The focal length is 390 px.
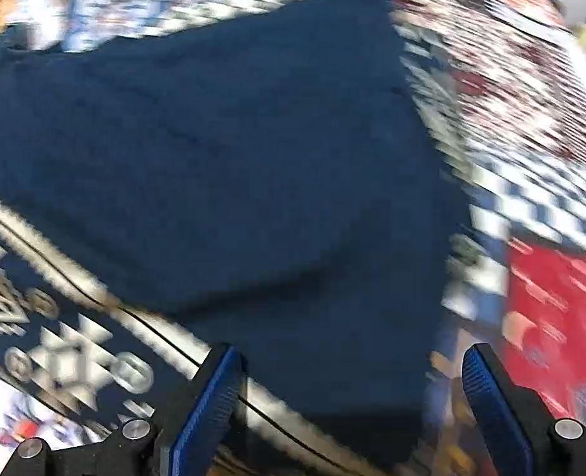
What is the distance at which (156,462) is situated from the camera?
6.7 centimetres

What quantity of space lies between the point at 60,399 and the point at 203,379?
0.082 metres

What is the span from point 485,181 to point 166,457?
0.192 m

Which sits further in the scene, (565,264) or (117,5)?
(117,5)

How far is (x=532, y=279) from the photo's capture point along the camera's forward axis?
15.5cm

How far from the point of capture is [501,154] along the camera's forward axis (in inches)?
8.53

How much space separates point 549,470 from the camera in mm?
54

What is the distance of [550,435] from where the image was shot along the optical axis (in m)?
0.060

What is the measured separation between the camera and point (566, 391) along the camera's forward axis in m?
0.125

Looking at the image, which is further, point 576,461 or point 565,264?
point 565,264

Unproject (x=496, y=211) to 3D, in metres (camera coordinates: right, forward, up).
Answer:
(0.101, 0.177, 0.014)

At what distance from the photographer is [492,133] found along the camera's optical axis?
258mm

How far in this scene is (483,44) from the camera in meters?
0.319

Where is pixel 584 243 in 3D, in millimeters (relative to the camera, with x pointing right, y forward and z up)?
(151, 163, -1)

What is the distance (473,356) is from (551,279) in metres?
0.092

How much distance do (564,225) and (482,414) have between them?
0.137 meters

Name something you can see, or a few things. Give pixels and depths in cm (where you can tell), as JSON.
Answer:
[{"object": "patchwork bedspread", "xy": [583, 315], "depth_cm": 14.2}, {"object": "large navy garment", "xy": [208, 163]}]

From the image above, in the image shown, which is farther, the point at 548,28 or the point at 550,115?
the point at 548,28
